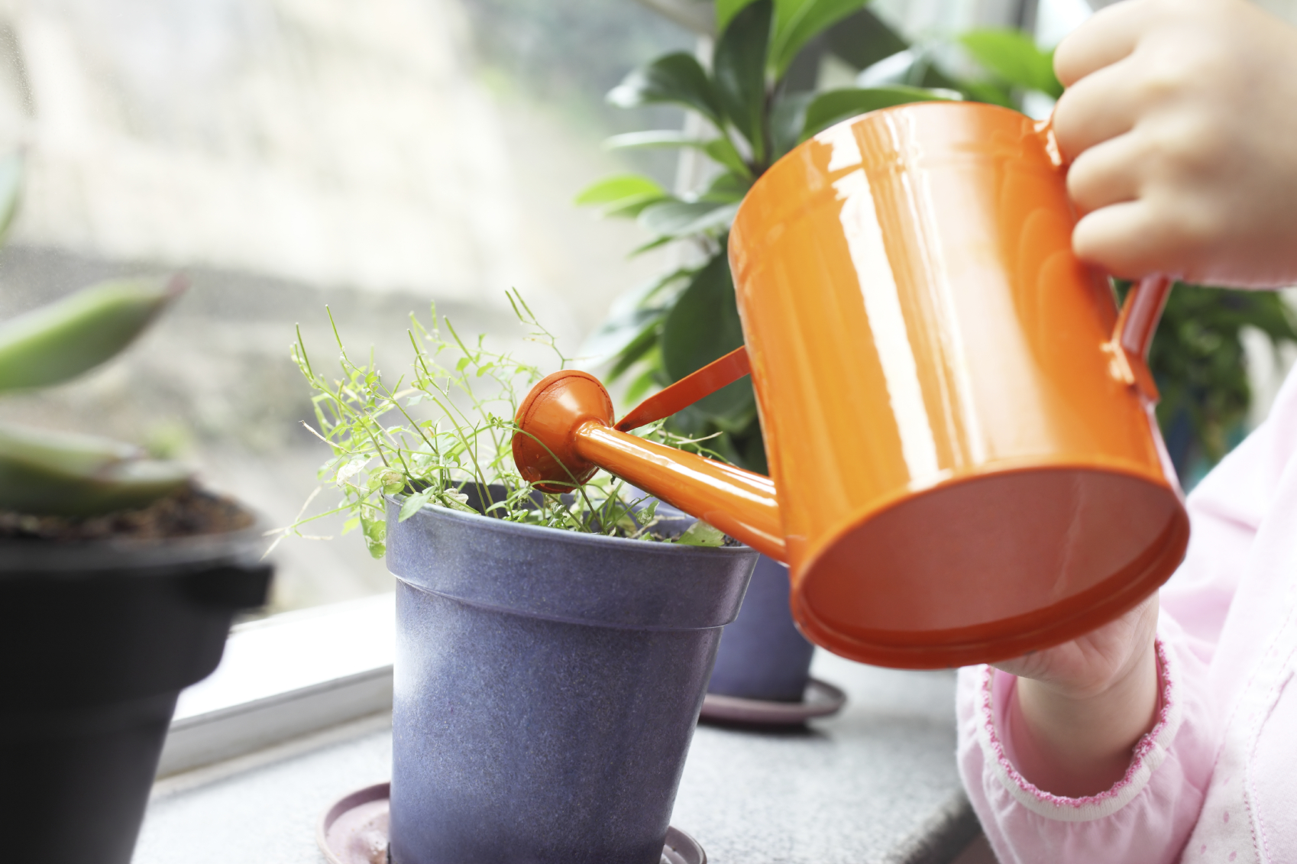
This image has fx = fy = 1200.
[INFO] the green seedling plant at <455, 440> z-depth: 411 millimeters
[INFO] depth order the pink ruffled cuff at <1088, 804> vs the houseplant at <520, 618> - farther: the pink ruffled cuff
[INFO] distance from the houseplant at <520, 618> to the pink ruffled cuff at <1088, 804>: 229 millimeters
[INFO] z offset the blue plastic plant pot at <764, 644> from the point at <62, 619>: 391 millimeters
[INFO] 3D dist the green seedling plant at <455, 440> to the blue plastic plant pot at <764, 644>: 293 millimeters
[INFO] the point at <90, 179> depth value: 501 millimeters
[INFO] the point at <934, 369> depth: 280 millimeters
